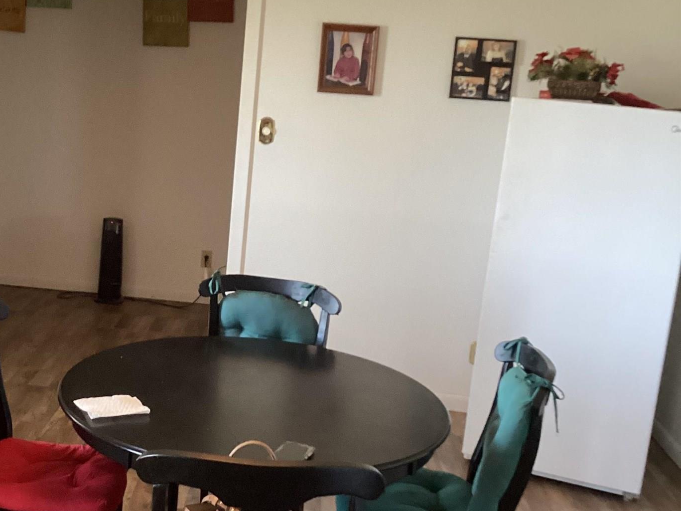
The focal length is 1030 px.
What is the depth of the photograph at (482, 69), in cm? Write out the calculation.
Edge pixels: (452, 69), (514, 69)
Actual size ≈ 28.4 cm
Size in pixels = 514 - 452 = 62 px
Depth = focal length · actual size / size in pixels = 1030 · 28.4 / 62 = 471.8 cm
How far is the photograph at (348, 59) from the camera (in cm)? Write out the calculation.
Edge pixels: (351, 24), (346, 93)
Actual size ≈ 32.2 cm
Size in pixels = √((351 - 346)² + (93 - 24)²) = 69 px
Depth = focal length · actual size / size in pixels = 1030 · 32.2 / 69 = 480.7 cm
